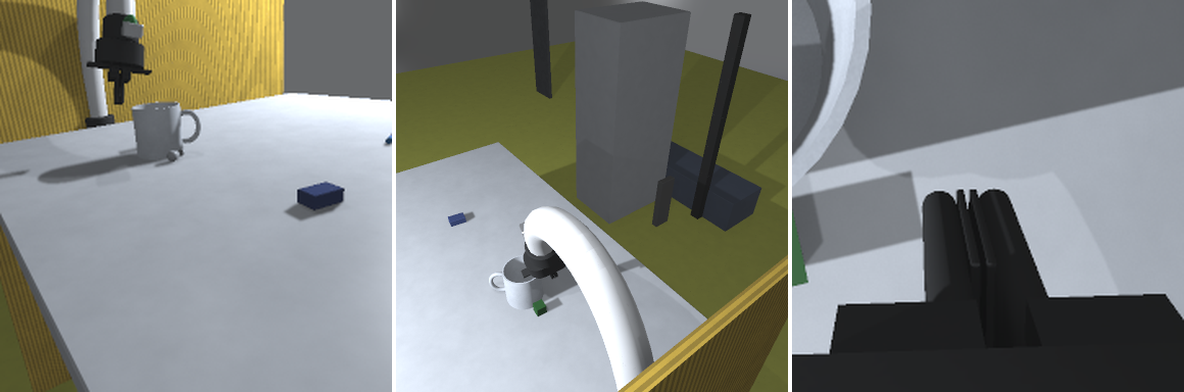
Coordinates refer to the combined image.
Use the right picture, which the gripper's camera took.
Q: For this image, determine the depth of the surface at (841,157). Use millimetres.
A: About 206 mm
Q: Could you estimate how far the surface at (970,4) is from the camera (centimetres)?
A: About 21.6 cm
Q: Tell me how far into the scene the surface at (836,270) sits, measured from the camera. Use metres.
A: About 0.210 m
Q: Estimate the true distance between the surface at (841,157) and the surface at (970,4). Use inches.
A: About 2.8 in
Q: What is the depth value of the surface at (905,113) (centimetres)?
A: About 21.2 cm
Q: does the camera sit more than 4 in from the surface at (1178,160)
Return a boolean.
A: True
